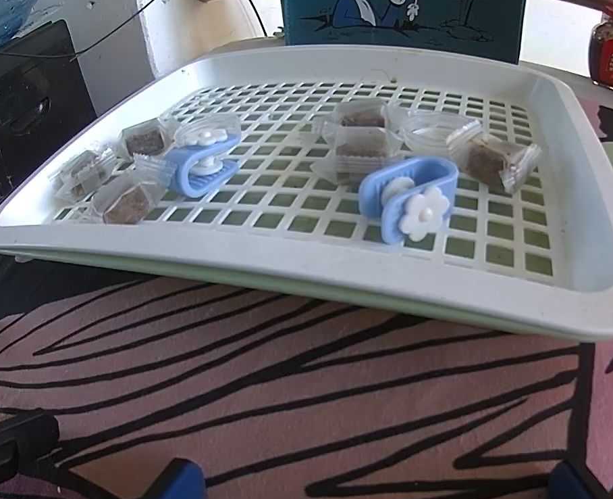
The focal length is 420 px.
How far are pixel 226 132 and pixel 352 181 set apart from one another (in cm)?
7.9

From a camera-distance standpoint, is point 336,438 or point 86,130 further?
point 86,130

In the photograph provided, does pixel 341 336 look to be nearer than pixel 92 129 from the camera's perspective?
Yes

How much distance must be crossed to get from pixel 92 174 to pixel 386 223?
174mm

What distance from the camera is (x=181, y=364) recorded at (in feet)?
0.463

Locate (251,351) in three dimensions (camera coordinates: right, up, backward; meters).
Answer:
(-0.020, -0.035, -0.140)

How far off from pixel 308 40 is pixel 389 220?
0.369 m

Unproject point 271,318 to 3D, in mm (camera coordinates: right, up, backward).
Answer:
(-13, -25, -151)

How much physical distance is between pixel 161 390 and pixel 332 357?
6.2 centimetres

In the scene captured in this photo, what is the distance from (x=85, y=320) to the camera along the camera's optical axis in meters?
0.167

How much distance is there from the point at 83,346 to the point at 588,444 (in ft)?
0.634

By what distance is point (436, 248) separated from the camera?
15.0 cm

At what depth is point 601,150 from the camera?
0.526ft

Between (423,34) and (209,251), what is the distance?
0.379 m

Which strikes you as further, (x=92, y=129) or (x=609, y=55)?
(x=609, y=55)

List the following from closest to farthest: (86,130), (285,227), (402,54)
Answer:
(285,227) → (86,130) → (402,54)

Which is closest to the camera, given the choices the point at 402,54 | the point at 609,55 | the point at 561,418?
the point at 561,418

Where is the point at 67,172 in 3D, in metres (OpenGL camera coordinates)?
(-0.147, 0.054, -0.224)

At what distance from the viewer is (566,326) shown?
0.089m

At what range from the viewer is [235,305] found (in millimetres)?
158

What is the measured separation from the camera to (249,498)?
0.101m

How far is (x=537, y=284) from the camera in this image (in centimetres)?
9.9

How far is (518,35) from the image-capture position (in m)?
0.337
